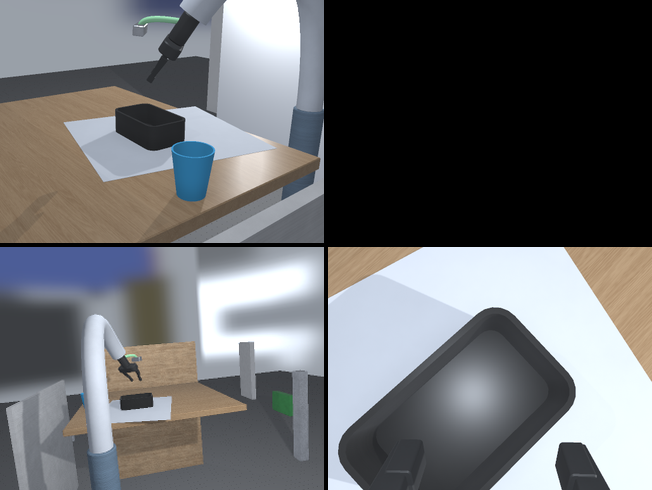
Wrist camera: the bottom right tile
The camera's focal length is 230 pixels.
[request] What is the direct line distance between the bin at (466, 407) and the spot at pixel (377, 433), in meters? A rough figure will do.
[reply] 0.09 m
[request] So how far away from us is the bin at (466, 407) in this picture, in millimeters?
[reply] 240 mm
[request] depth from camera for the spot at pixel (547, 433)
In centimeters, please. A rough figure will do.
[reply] 25 cm
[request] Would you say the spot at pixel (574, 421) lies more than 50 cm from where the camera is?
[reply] no
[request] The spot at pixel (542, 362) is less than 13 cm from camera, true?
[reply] no
